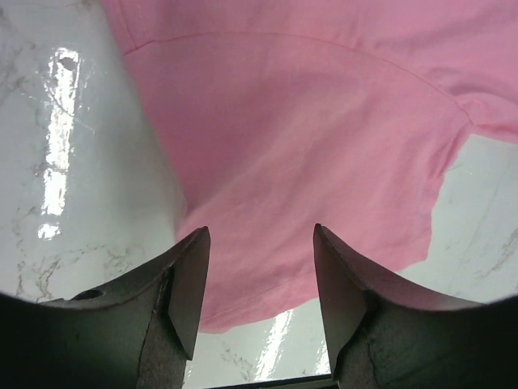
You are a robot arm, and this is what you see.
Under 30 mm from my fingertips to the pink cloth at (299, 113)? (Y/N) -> N.
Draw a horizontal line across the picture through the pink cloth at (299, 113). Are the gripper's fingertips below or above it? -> Below.
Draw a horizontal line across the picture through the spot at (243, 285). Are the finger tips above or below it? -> Above.
